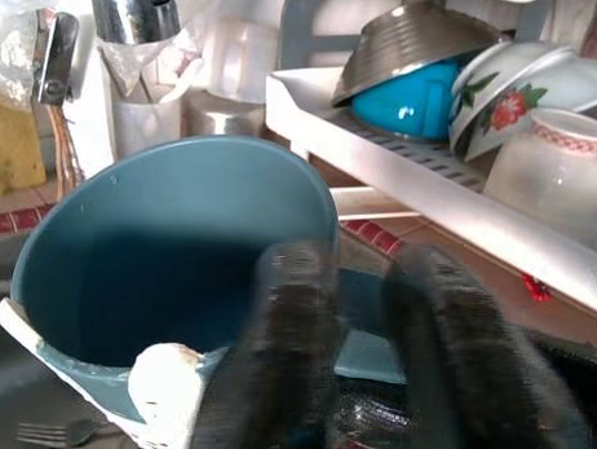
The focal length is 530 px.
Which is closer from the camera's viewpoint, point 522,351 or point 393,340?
point 522,351

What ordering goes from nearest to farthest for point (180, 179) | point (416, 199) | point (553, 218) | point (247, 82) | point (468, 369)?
1. point (468, 369)
2. point (180, 179)
3. point (553, 218)
4. point (416, 199)
5. point (247, 82)

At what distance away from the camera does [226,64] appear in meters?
0.566

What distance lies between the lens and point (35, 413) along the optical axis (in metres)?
0.468

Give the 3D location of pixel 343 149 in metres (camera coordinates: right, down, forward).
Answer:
(0.043, -0.072, 0.498)

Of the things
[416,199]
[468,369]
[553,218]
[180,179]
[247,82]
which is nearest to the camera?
[468,369]

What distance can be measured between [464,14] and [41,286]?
0.555 m

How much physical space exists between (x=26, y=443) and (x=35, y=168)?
23.9 centimetres

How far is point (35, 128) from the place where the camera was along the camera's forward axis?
469 mm

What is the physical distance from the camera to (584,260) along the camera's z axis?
342 mm

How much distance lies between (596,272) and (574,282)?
0.017m

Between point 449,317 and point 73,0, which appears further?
point 73,0

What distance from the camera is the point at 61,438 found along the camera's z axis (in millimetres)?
451

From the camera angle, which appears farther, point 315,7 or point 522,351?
point 315,7

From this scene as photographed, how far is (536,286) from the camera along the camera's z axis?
41.7 centimetres

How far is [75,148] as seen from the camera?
1.579 ft

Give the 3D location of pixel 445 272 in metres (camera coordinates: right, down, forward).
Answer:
(0.023, 0.008, 0.081)

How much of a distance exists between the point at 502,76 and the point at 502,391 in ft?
1.584

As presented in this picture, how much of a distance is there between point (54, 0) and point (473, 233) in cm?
36.0

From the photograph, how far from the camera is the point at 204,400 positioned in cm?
6.4

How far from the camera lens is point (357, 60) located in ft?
1.861

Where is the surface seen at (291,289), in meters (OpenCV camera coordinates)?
(-0.001, 0.010, 0.079)

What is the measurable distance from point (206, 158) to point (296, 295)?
92 mm
